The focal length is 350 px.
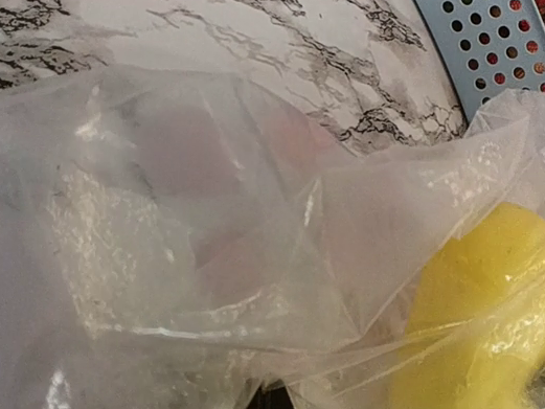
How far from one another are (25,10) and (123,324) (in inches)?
3.53

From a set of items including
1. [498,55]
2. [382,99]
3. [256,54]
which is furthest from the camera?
[498,55]

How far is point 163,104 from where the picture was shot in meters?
0.094

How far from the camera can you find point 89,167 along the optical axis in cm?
8.0

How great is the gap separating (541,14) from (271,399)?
25.5cm

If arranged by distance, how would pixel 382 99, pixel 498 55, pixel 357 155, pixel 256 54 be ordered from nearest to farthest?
1. pixel 256 54
2. pixel 357 155
3. pixel 382 99
4. pixel 498 55

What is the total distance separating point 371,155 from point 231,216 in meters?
0.081

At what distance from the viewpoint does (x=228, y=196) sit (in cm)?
10.2

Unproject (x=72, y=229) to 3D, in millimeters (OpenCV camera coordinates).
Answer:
(-48, 6, 75)

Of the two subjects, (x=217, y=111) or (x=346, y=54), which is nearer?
(x=217, y=111)

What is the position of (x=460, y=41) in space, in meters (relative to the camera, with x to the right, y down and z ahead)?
(0.134, -0.115, 0.209)

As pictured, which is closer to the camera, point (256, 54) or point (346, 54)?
point (256, 54)

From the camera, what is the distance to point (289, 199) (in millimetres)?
115

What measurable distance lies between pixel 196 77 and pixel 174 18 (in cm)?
2.3

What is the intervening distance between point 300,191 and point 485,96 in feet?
0.623

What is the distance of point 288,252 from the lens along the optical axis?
110 mm

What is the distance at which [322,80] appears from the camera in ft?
0.459

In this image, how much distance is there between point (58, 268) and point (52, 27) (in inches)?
2.56

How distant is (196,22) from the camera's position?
10.5cm

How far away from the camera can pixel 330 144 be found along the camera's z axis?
0.444ft

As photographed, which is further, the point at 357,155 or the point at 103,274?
the point at 357,155

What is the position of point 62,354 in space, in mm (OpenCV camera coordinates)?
(-51, 36, 70)

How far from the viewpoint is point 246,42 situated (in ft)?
0.385
